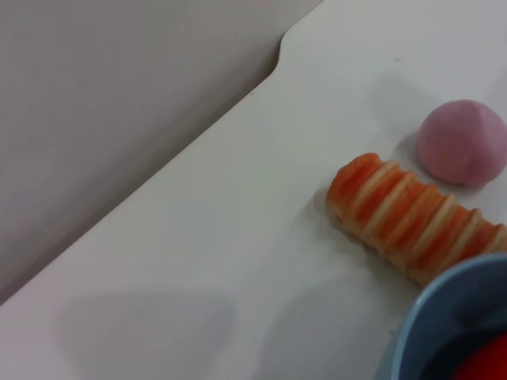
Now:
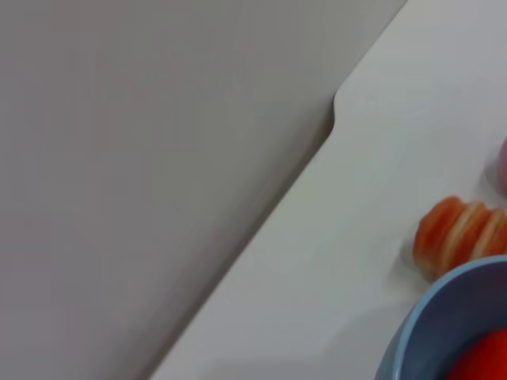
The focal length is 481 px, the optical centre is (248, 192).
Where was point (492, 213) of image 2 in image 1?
[405, 174]
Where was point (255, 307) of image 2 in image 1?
[165, 225]
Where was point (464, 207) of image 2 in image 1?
[381, 165]
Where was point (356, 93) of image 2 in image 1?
[303, 39]
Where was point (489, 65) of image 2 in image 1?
[430, 42]
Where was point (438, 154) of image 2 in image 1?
[367, 115]
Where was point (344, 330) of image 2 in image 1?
[248, 259]
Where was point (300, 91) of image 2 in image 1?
[251, 21]
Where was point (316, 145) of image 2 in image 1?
[254, 83]
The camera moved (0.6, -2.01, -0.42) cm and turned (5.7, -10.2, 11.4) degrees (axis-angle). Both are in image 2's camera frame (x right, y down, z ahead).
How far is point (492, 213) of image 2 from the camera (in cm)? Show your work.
Same point in image 1: (405, 174)
Lens distortion: small
With the camera's turn undone = (405, 174) rotated by (-5.7, 10.2, -11.4) degrees = (503, 180)
Disparity in y = 180 - 213 = -33 px
Pixels from centre = 180 - 192 = -12 px
Depth = (focal length * move down - pixels from centre * move ahead) / disparity = (481 * (-2.01) - (-12) * (-0.42)) / (-33) = (-966.81 - 5.04) / (-33) = -971.85 / (-33) = 29.4 cm
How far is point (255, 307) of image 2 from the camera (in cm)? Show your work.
Same point in image 1: (165, 225)
Lens distortion: small
With the camera's turn undone = (165, 225) rotated by (-5.7, 10.2, -11.4) degrees = (263, 280)
Disparity in y = 280 - 307 = -27 px
Pixels from centre = 280 - 192 = 88 px
Depth = (focal length * move down - pixels from centre * move ahead) / disparity = (481 * (-2.01) - 88 * (-0.42)) / (-27) = (-966.81 - (-36.96)) / (-27) = -929.85 / (-27) = 34.4 cm
